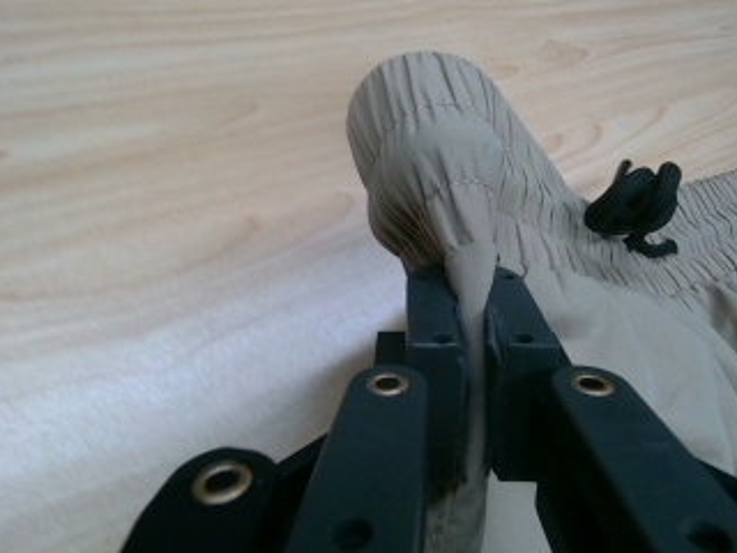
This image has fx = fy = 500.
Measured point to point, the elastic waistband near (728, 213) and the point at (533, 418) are 26 centimetres apart.
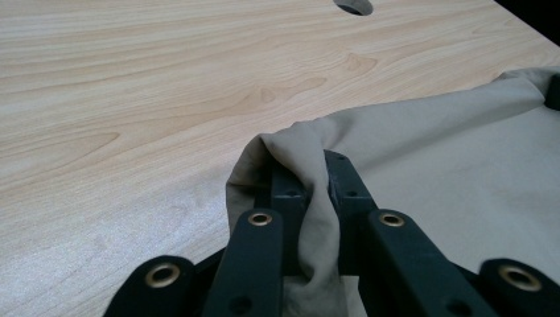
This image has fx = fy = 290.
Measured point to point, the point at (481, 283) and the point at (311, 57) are 23 centimetres apart.
